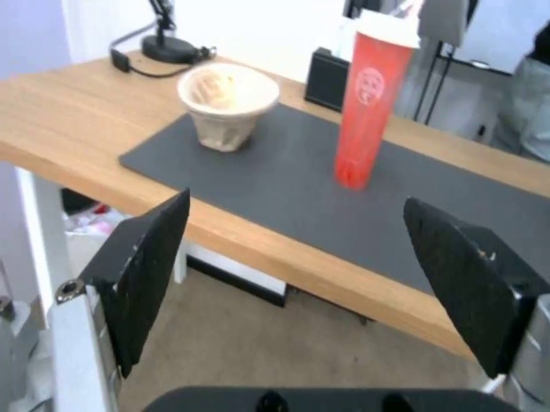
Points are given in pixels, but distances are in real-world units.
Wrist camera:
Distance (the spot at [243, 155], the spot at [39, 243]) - 42.3 centimetres
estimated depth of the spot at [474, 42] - 267.1 centimetres
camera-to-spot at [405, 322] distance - 30.7 centimetres
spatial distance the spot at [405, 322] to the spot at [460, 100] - 336.5 centimetres
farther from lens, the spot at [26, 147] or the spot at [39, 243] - the spot at [39, 243]
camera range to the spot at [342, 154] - 44.7 centimetres
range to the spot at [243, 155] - 47.0 centimetres
